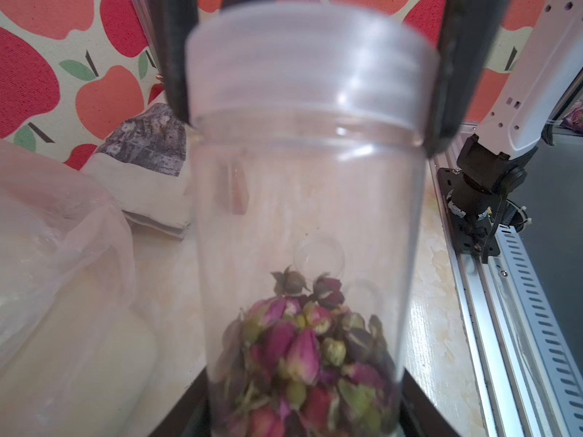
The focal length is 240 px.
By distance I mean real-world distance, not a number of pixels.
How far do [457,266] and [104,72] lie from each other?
81.1cm

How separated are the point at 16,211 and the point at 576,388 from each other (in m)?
0.56

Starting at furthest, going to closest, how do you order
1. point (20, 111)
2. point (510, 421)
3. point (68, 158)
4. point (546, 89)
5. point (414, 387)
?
point (68, 158), point (20, 111), point (510, 421), point (546, 89), point (414, 387)

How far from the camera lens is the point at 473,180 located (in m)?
0.38

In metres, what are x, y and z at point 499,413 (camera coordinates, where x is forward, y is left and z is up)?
(0.273, -0.241, -0.211)

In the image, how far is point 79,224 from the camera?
182 mm

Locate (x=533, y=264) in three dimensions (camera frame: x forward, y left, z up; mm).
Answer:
(379, -395, -71)

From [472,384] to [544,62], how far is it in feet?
1.15

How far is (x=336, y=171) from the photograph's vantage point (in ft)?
0.15

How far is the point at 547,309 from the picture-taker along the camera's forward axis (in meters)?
0.34

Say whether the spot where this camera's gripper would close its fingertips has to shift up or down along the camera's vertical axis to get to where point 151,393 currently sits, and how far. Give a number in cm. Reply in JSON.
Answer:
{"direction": "down", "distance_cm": 14.7}

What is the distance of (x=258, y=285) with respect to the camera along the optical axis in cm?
6.6

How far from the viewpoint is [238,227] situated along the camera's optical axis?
2.57 inches

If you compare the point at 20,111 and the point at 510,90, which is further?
the point at 20,111

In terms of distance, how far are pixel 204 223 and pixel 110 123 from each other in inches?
26.79

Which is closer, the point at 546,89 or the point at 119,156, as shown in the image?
the point at 546,89

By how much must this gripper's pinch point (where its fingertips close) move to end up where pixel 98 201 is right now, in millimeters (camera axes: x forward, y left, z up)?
(106, 158, 61)

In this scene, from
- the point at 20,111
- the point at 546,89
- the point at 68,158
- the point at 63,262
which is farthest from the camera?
the point at 68,158

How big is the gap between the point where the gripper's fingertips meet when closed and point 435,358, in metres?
0.31

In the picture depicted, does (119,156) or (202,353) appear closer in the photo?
(202,353)

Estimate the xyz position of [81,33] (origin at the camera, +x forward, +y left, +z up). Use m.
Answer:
(0.514, 0.426, 0.353)

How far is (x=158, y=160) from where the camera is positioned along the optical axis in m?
0.47

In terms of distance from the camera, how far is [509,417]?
27.1cm

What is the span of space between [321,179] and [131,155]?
20.56 inches

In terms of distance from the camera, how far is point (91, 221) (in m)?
0.18

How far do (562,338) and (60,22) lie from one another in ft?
3.15

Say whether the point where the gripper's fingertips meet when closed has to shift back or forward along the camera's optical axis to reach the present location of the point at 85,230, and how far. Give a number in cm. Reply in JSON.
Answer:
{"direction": "forward", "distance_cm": 8.2}
